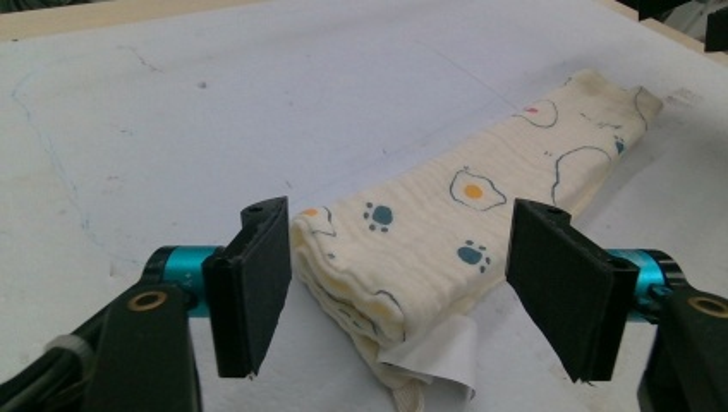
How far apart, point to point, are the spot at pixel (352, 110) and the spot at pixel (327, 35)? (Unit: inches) Around 4.0 inches
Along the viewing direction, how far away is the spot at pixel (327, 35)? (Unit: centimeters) Around 31.4 centimeters
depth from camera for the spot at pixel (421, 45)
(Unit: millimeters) Around 331 millimeters
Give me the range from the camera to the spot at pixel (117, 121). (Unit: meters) Around 0.212 meters
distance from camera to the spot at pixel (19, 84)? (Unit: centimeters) Around 21.7 centimeters
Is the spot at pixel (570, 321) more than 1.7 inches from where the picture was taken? Yes
